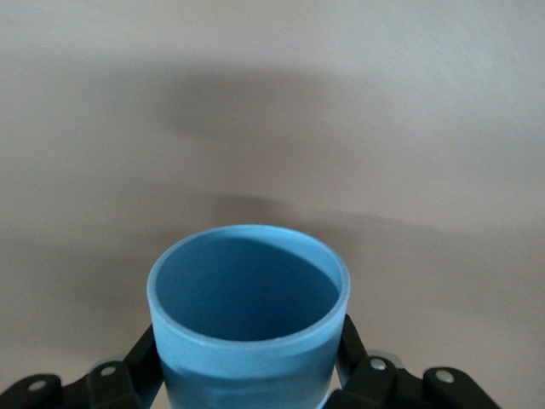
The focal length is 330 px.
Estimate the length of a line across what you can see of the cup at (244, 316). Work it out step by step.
Physical size ≈ 6.6 cm
Endpoints: (152, 316), (343, 316)
Size in the image = 343 − 152 = 191 px
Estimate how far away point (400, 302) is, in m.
0.22
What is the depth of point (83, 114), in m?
0.20
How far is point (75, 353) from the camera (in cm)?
28.6
